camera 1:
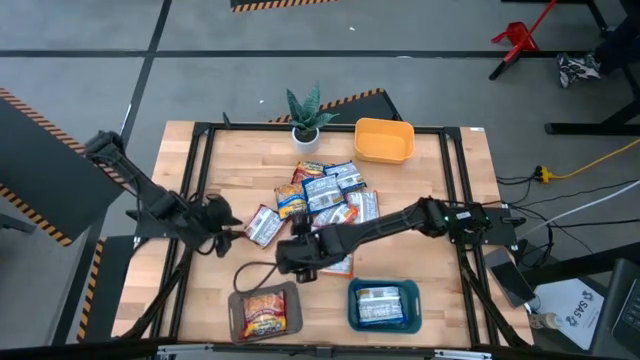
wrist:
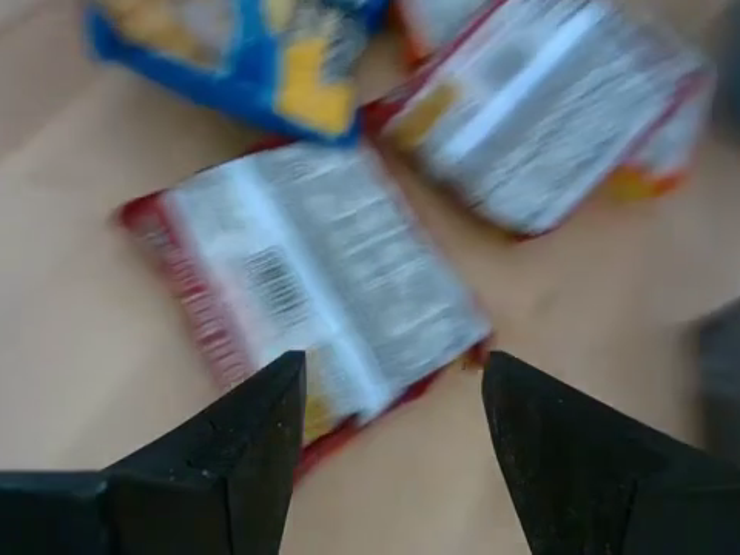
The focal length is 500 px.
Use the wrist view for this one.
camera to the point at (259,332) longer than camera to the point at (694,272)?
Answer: no
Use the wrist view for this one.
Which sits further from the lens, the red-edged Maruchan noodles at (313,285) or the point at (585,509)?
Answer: The red-edged Maruchan noodles at (313,285) sits farther back.
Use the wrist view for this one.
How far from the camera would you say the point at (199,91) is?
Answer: It's about 199mm away.
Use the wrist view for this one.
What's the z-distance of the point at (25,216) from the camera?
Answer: It's 191mm away.
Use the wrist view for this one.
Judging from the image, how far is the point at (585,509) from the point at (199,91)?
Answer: Estimated: 195mm.
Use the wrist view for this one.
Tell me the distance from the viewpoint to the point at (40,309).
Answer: 180mm or so.
